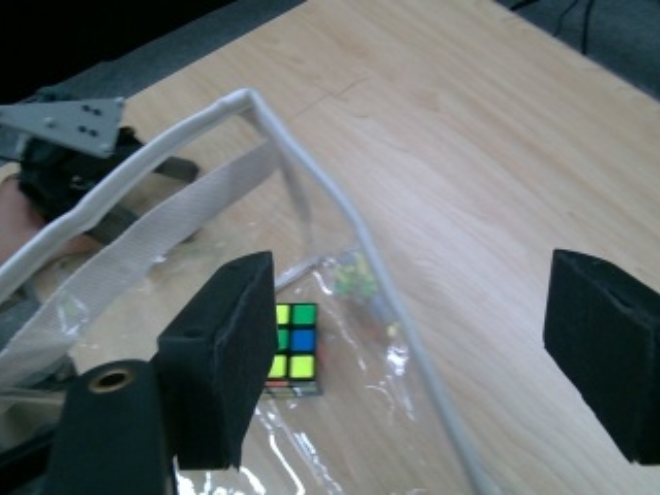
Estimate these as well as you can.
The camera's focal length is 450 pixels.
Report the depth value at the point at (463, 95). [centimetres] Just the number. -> 47.2
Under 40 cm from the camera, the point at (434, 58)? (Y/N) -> N.
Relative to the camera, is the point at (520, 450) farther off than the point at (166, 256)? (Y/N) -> N.
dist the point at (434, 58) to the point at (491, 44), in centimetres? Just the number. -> 7.2
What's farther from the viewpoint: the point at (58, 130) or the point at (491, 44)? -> point at (491, 44)
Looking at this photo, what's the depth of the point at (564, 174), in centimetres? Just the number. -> 41.3
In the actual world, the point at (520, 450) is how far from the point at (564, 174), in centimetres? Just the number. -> 25.6
